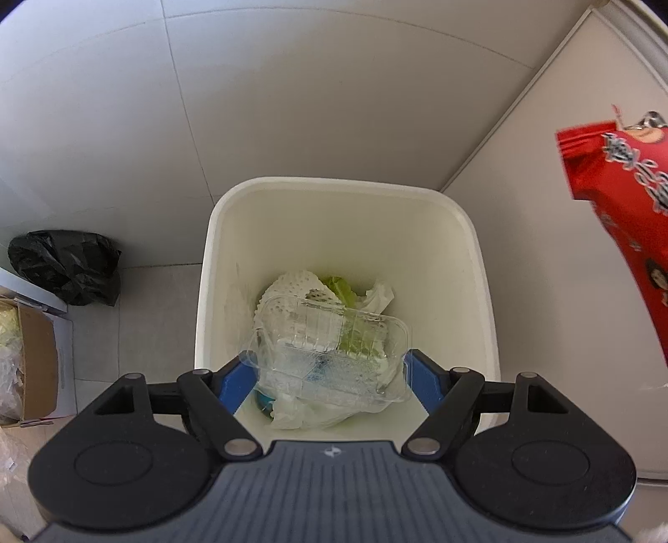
does the surface at (270, 247) sit closer to the lens than the surface at (256, 212) does No.
between the surface at (228, 72) and the surface at (560, 402) which is further from camera The surface at (228, 72).
Find the distance between the surface at (254, 234) and the camera. About 10.6 in.
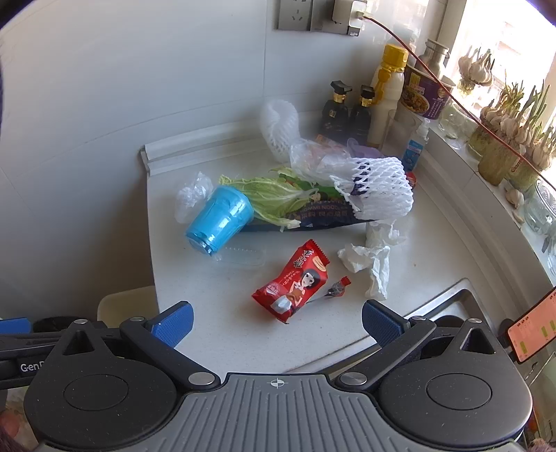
does the surface at (313, 339) sit closer to the lens than the surface at (156, 150) does Yes.
Find the distance between the surface at (232, 225) and the camera. About 13.1 in.
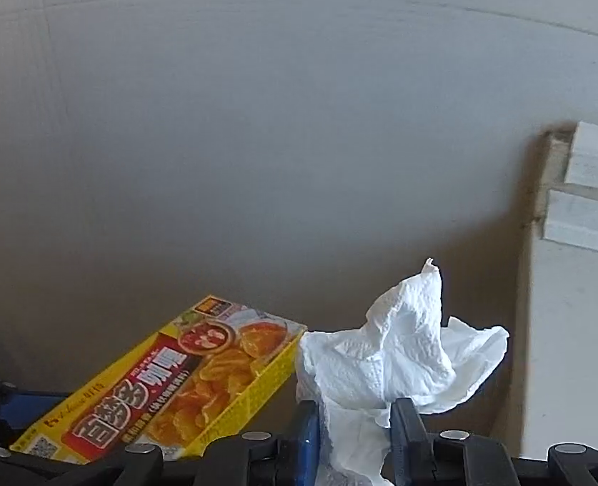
does the surface at (156, 255) sit closer to the lens than the surface at (506, 116) does No.
Find the distance between the surface at (286, 146) and the camera. About 12.8 in.
